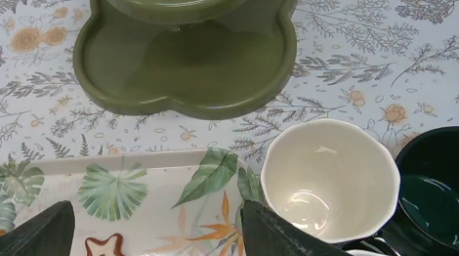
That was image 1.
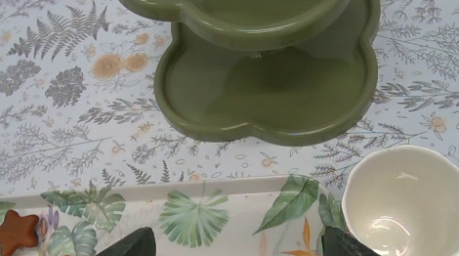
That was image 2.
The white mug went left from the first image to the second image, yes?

no

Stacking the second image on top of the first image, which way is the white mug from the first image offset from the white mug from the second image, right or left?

left

